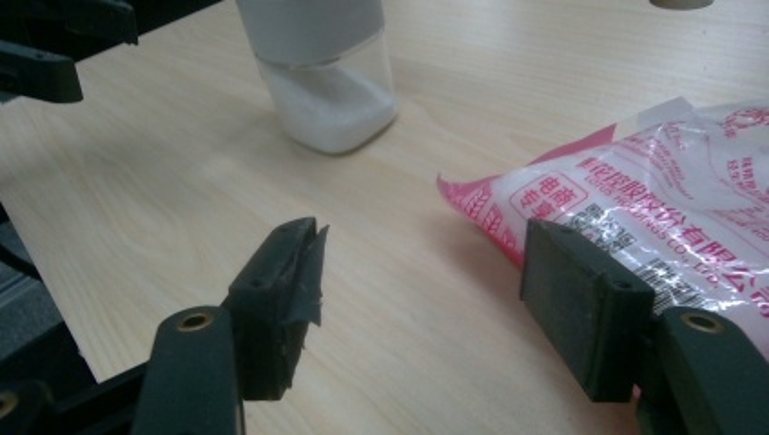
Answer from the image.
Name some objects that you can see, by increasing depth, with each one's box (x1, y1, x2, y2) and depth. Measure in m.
pink and white plastic bag: [437, 100, 769, 359], 0.144 m
clear jar with white lid: [238, 0, 395, 154], 0.224 m

